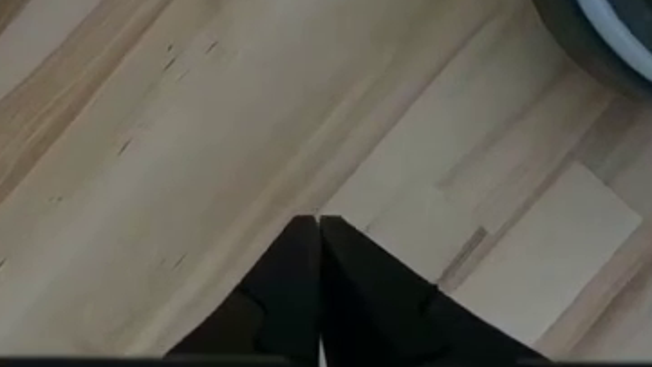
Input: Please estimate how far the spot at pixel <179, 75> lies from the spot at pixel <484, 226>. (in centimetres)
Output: 15.4
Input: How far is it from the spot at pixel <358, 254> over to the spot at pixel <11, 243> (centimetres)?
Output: 22.5
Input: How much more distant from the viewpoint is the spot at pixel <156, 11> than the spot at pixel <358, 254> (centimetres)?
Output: 16.8
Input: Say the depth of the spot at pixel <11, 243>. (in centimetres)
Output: 25.7
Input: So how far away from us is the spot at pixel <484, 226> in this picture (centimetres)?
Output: 27.3
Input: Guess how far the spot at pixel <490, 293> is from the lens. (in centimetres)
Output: 27.5
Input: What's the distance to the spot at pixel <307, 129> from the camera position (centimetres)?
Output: 26.4
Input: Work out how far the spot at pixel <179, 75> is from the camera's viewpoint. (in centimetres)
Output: 25.9
